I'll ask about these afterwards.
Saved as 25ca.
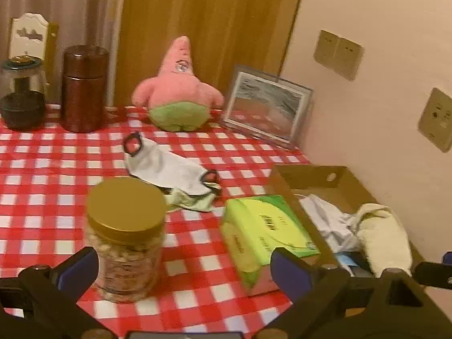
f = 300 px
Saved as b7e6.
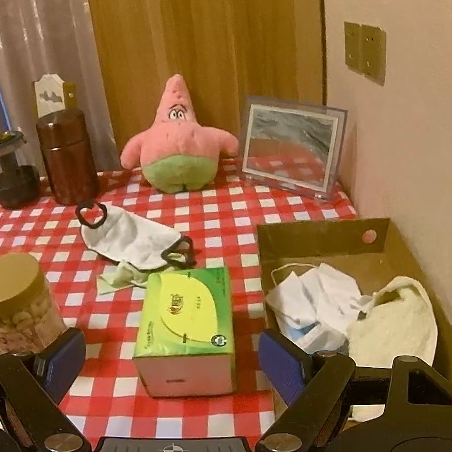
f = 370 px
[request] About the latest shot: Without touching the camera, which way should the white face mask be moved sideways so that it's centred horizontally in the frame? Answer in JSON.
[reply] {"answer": "right"}
